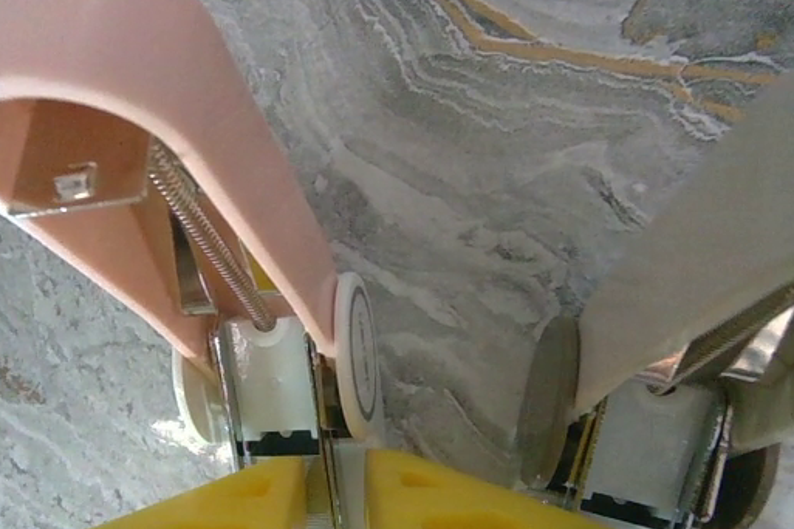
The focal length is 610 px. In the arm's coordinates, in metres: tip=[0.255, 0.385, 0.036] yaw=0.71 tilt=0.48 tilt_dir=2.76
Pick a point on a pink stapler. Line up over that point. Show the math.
Pink stapler: at (273, 382)
Spot straight below the gripper: (336, 480)
Gap right in the picture ≈ -0.009 m
Gap up in the picture ≈ 0.016 m
Picture right, in the arm's axes = (cos(yaw), sin(yaw)) = (cos(0.71), sin(0.71)) = (0.758, 0.652)
Picture up, in the arm's axes = (-sin(yaw), cos(yaw)) = (-0.652, 0.758)
Move = gap right × picture right + gap up × picture up = -0.009 × (0.758, 0.652) + 0.016 × (-0.652, 0.758) = (-0.017, 0.006) m
New position = tip + move = (0.255, 0.385) + (-0.017, 0.006) = (0.238, 0.391) m
Length of the move = √((-0.017)² + 0.006²) = 0.018 m
Already lined up (within 0.02 m)? 0.018 < 0.02, so yes
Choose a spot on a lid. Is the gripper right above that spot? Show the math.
Lid: at (112, 36)
Spot straight below the gripper: (336, 480)
Gap right in the picture ≈ -0.004 m
Gap up in the picture ≈ 0.052 m
Picture right, in the arm's axes = (cos(yaw), sin(yaw)) = (cos(0.71), sin(0.71)) = (0.758, 0.652)
Picture up, in the arm's axes = (-sin(yaw), cos(yaw)) = (-0.652, 0.758)
Move = gap right × picture right + gap up × picture up = -0.004 × (0.758, 0.652) + 0.052 × (-0.652, 0.758) = (-0.037, 0.037) m
New position = tip + move = (0.255, 0.385) + (-0.037, 0.037) = (0.218, 0.422) m
Length of the move = √((-0.037)² + 0.037²) = 0.052 m
Lined up (within 0.02 m)? 0.052 ≥ 0.02, so no
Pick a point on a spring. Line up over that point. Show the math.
Spring: at (211, 245)
Spot straight below the gripper: (336, 480)
Gap right in the picture ≈ -0.011 m
Gap up in the picture ≈ 0.037 m
Picture right, in the arm's axes = (cos(yaw), sin(yaw)) = (cos(0.71), sin(0.71)) = (0.758, 0.652)
Picture up, in the arm's axes = (-sin(yaw), cos(yaw)) = (-0.652, 0.758)
Move = gap right × picture right + gap up × picture up = -0.011 × (0.758, 0.652) + 0.037 × (-0.652, 0.758) = (-0.032, 0.021) m
New position = tip + move = (0.255, 0.385) + (-0.032, 0.021) = (0.223, 0.406) m
Length of the move = √((-0.032)² + 0.021²) = 0.038 m
Already lined up (within 0.02 m)? 0.038 ≥ 0.02, so no
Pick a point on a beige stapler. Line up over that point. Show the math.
Beige stapler: at (714, 237)
Spot straight below the gripper: (336, 480)
Gap right in the picture ≈ 0.040 m
Gap up in the picture ≈ 0.037 m
Picture right, in the arm's axes = (cos(yaw), sin(yaw)) = (cos(0.71), sin(0.71)) = (0.758, 0.652)
Picture up, in the arm's axes = (-sin(yaw), cos(yaw)) = (-0.652, 0.758)
Move = gap right × picture right + gap up × picture up = 0.040 × (0.758, 0.652) + 0.037 × (-0.652, 0.758) = (0.006, 0.054) m
New position = tip + move = (0.255, 0.385) + (0.006, 0.054) = (0.261, 0.439) m
Length of the move = √(0.006² + 0.054²) = 0.054 m
Already lined up (within 0.02 m)? 0.054 ≥ 0.02, so no
